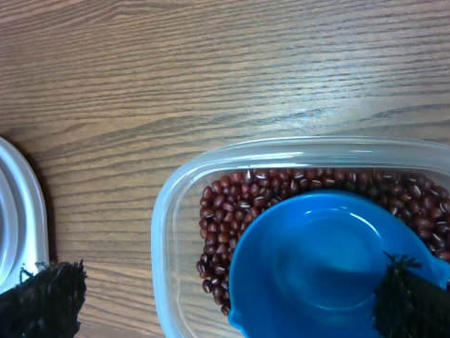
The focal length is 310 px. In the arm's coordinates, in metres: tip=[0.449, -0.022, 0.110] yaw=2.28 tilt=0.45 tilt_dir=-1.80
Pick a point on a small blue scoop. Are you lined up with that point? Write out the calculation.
Small blue scoop: pixel (310, 261)
Going straight down, the gripper lands at: (263, 236)
Error right in the image ≈ 0.021 m
Error up in the image ≈ -0.015 m
Image right, in the arm's axes = (cos(yaw), sin(yaw)) = (cos(2.28), sin(2.28)) = (-0.651, 0.759)
Image up, in the arm's axes = (-sin(yaw), cos(yaw)) = (-0.759, -0.651)
Move = error right · image right + error up · image up = 0.021 · (-0.651, 0.759) + (-0.015) · (-0.759, -0.651) = (-0.002, 0.026) m
Target = tip + move = (0.449, -0.022) + (-0.002, 0.026) = (0.447, 0.004) m
Distance to move = √((-0.002)² + 0.026²) = 0.026 m
Lined up (within 0.02 m)? 0.026 ≥ 0.02, so no
